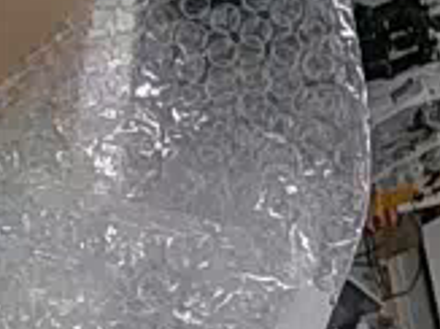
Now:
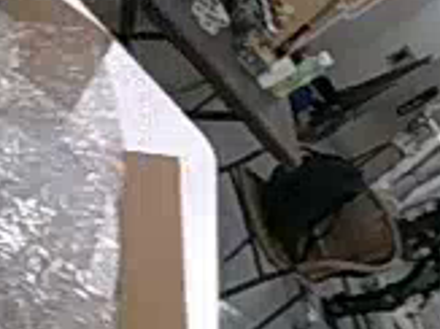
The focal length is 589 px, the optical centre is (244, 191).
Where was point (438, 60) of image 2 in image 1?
out of view
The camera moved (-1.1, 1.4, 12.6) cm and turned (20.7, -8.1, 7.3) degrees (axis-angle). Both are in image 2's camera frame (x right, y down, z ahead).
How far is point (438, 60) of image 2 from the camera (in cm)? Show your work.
Same point in image 1: out of view, so can't triangulate
Estimated depth ≈ 458.6 cm
